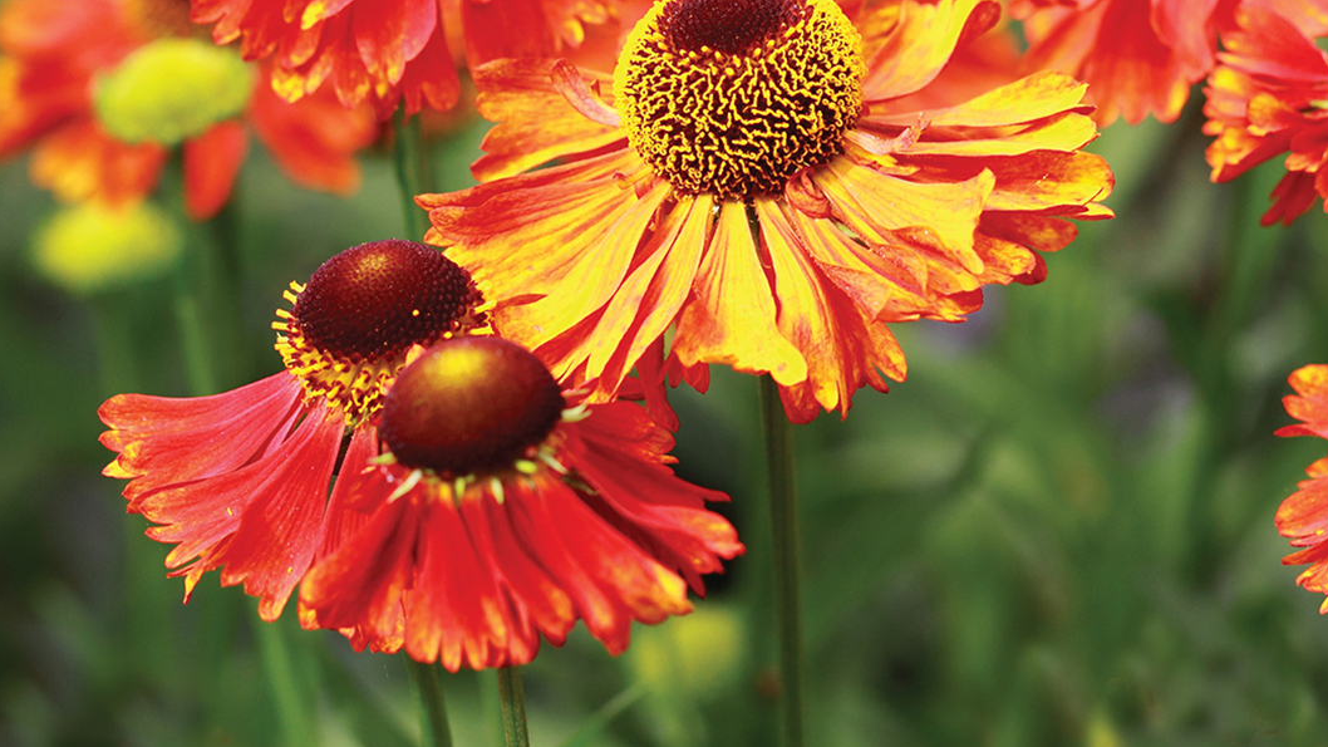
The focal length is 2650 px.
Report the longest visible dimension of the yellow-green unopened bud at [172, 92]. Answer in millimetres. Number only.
16
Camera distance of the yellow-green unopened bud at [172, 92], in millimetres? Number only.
263
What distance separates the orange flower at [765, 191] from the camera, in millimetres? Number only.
217
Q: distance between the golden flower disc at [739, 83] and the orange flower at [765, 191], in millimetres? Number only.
10
